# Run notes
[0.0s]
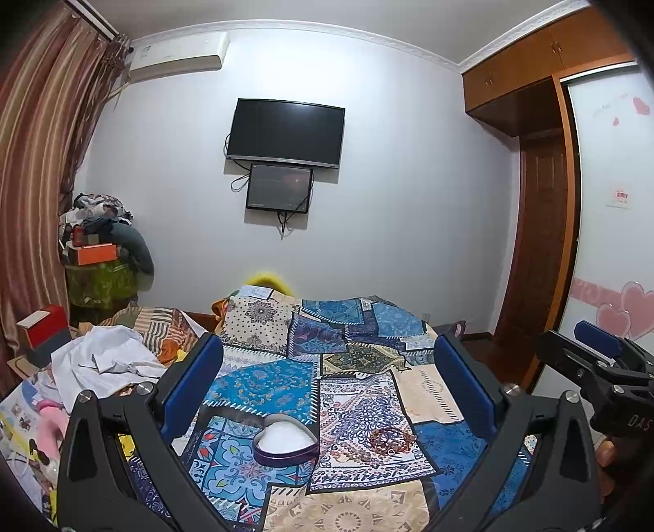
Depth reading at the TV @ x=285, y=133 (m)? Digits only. 1.44
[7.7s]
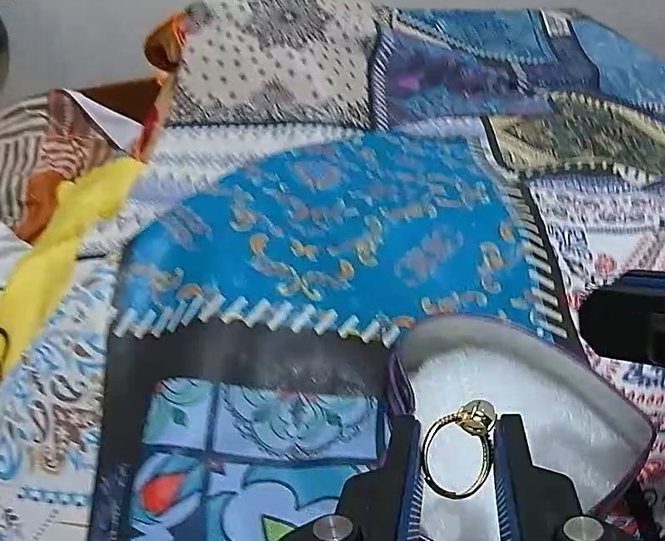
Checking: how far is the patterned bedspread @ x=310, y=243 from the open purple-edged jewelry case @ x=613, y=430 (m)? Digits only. 0.17
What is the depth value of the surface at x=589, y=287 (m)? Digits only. 0.25
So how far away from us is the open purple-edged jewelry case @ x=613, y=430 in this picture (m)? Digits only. 0.16
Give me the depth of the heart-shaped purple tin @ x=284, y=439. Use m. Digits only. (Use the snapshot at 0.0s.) 0.32
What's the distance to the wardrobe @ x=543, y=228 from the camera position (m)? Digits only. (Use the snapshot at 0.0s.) 1.50
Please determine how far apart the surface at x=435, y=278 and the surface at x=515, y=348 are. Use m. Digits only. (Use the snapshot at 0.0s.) 1.03
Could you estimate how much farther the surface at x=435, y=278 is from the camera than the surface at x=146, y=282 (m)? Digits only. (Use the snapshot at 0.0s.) 0.35
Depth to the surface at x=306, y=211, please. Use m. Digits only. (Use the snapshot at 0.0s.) 1.56
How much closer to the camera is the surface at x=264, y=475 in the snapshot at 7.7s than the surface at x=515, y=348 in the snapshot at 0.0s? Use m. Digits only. 1.48
